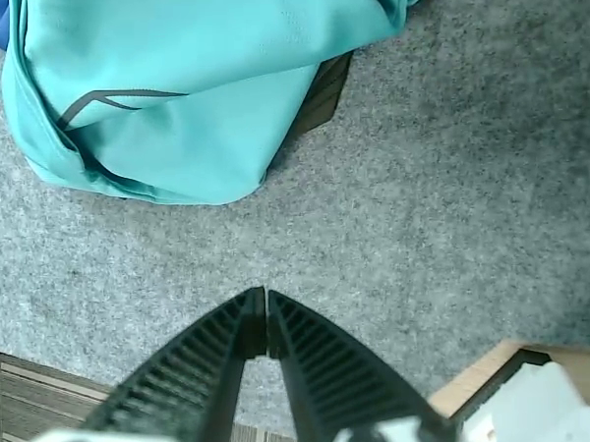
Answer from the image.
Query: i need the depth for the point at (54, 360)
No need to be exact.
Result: approximately 31 centimeters
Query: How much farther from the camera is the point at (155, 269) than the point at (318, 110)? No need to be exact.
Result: approximately 5 centimeters
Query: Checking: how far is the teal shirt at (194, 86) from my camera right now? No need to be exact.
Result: approximately 19 centimeters
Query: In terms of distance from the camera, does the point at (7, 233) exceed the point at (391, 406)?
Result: yes
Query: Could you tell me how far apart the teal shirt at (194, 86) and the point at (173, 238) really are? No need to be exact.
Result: approximately 11 centimeters
